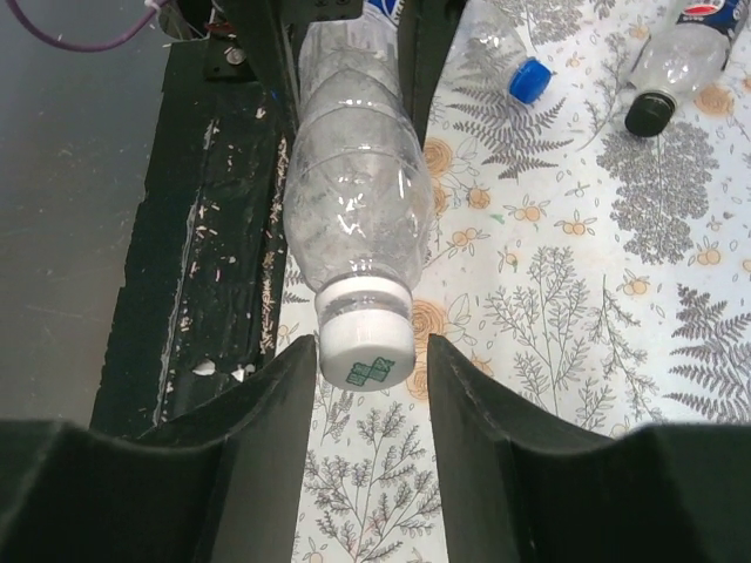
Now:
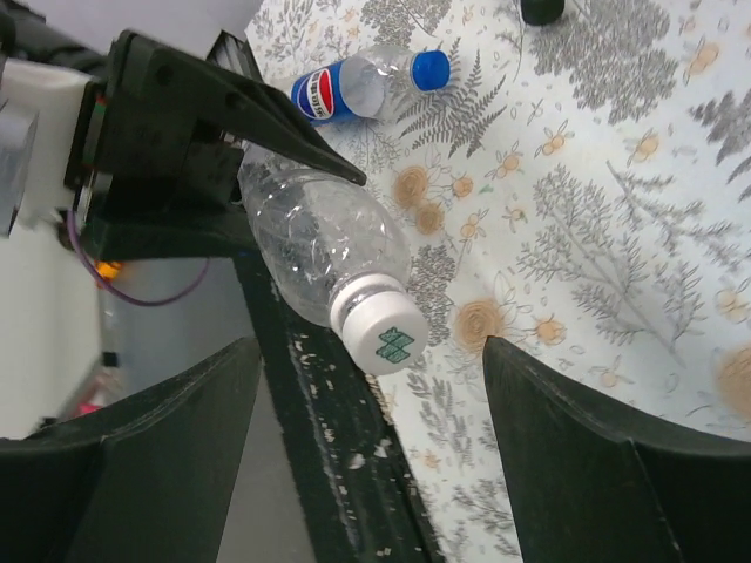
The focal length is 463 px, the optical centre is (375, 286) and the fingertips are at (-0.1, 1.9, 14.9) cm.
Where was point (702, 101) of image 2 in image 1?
[689, 285]
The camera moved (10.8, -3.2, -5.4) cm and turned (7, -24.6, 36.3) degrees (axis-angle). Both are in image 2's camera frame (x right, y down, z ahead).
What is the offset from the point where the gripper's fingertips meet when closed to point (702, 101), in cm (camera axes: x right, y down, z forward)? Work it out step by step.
In image 1: (689, 285)
Lens distortion: small
Without the rotation = (689, 285) rotated by (-7, 24.6, -36.3) degrees = (1008, -9)
Shift in x = 1008 - 702 = 306 px
Pixels from centre = 1008 - 375 = 633 px
Depth = (focal length * move right - pixels from centre * move ahead) / shift = (463 * 10.8 - 633 * (-5.4)) / 306 = (5000.4 - (-3418.2)) / 306 = 8418.6 / 306 = 27.5 cm
Right of the camera: about 19.7 cm
Down from the camera: about -11.2 cm
From the fingertips = (right, down, depth) - fingertips = (19.7, -11.2, 27.5) - (-0.1, 1.9, 14.9) = (19.8, -13.1, 12.6) cm
Between the fingers? no
